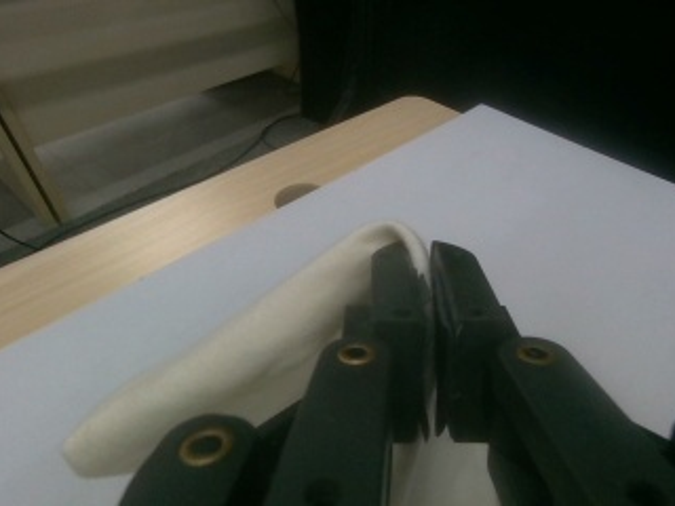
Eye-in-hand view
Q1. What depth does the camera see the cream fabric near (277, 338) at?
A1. ~142 millimetres

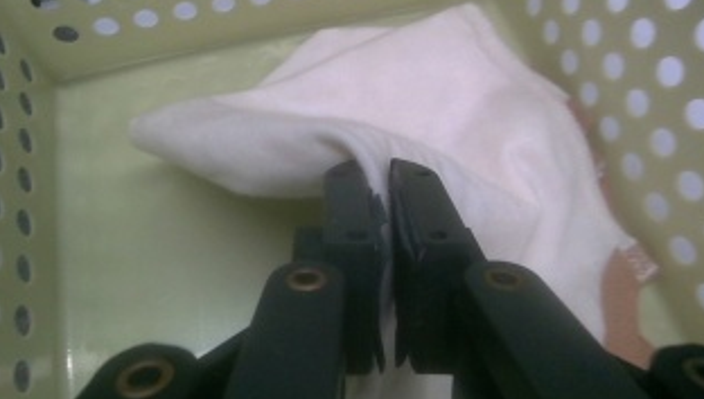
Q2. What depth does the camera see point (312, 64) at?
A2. ~186 millimetres

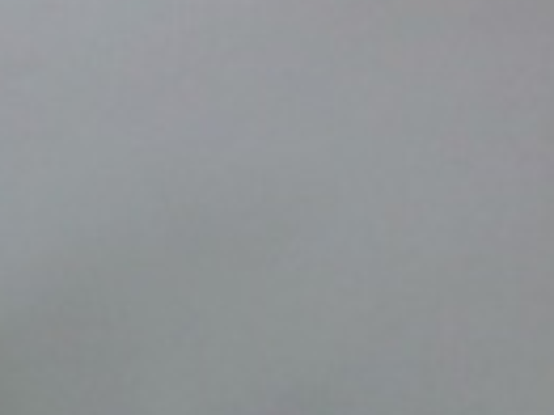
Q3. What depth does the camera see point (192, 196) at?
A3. ~281 millimetres

